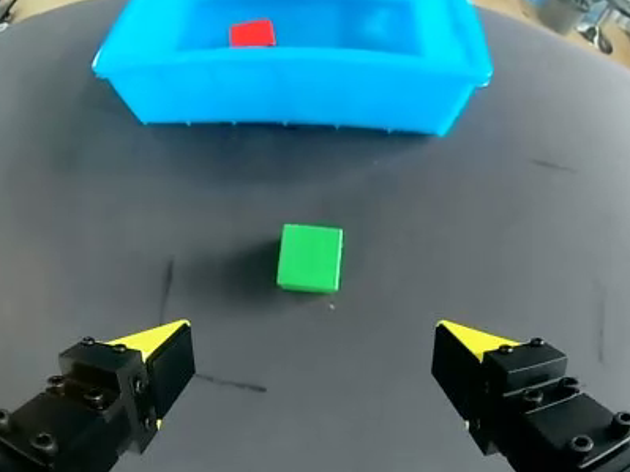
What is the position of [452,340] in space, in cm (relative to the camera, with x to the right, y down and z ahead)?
(4.2, 3.3, 9.3)

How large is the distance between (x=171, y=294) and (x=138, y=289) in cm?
2.3

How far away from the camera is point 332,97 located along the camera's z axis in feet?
0.581

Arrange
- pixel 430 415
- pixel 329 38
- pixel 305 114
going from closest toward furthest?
pixel 430 415, pixel 305 114, pixel 329 38

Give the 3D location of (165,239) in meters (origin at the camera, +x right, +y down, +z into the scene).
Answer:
(-0.093, 0.003, 0.193)

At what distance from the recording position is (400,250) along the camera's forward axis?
0.622ft

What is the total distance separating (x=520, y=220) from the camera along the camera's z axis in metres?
0.193

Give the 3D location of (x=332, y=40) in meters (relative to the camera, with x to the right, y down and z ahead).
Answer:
(0.013, -0.153, 0.229)

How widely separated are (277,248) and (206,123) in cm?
10.2

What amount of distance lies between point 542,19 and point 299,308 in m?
1.970

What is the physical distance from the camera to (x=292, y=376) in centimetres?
17.2

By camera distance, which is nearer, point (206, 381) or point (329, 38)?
point (206, 381)

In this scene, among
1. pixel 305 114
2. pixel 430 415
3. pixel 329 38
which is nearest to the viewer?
pixel 430 415

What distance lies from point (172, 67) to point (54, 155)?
153 mm

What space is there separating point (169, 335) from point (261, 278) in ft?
0.316

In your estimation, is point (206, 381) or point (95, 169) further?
point (95, 169)

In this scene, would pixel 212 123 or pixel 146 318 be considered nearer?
pixel 146 318

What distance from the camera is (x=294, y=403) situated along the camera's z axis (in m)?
0.168

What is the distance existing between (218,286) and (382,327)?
95 millimetres

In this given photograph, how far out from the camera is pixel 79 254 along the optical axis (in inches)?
7.36

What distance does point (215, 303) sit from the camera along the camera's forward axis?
0.183 metres

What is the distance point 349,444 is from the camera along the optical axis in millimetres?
161

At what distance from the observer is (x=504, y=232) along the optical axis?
7.53 inches
